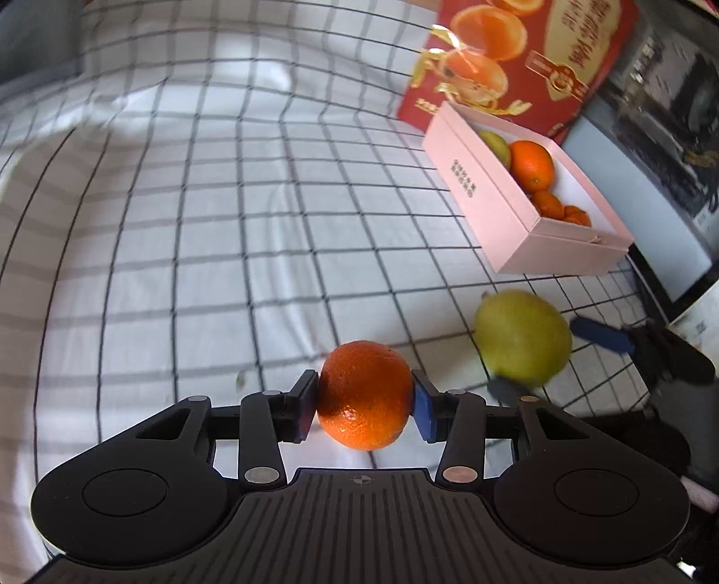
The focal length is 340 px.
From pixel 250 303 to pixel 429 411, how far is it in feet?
0.43

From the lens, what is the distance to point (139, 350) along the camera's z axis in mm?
156

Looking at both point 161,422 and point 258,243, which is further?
point 258,243

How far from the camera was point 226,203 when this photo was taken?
0.771 ft

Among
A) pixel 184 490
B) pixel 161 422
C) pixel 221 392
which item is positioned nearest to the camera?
pixel 184 490

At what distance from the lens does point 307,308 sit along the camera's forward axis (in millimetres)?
203

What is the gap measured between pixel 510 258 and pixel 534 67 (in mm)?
269

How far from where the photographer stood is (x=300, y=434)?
0.10m

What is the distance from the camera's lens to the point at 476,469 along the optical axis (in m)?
0.06

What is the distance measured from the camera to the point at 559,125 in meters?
0.36

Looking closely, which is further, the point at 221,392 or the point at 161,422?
the point at 221,392

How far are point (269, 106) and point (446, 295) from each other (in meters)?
0.26

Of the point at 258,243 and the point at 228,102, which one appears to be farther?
the point at 228,102

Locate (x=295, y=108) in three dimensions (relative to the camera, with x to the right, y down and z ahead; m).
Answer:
(-0.070, -0.206, 0.324)

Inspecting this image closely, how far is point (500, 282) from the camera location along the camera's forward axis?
26.7 centimetres

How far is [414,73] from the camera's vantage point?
0.35 m

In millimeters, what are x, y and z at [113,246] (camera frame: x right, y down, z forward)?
(-171, -34, 186)

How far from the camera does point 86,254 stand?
0.575 ft

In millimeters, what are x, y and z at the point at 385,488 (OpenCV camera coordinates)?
(5, 37, 57)

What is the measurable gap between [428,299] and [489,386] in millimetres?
74

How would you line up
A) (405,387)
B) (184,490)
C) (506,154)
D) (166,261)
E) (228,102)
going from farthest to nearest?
(506,154) → (228,102) → (166,261) → (405,387) → (184,490)

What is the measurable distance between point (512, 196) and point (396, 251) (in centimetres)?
10.8

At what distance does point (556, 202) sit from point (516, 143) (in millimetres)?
86
